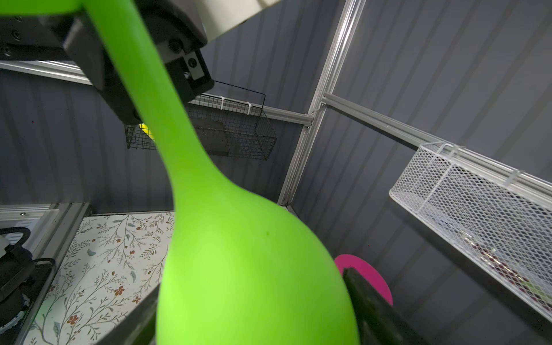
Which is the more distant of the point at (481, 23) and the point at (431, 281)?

The point at (431, 281).

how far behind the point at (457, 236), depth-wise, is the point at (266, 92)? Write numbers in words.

Three hundred fifty-six millimetres.

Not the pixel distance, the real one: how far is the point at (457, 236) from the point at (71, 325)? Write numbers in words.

Seven hundred five millimetres.

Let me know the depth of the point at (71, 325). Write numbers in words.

Three hundred seventy-two millimetres.

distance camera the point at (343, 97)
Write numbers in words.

Six hundred sixty-eight millimetres.

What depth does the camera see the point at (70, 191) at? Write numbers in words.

Five hundred eighty-four millimetres.

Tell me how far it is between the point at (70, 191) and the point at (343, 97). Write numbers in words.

Nine hundred eleven millimetres.

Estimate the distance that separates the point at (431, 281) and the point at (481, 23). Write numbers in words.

Five hundred two millimetres.

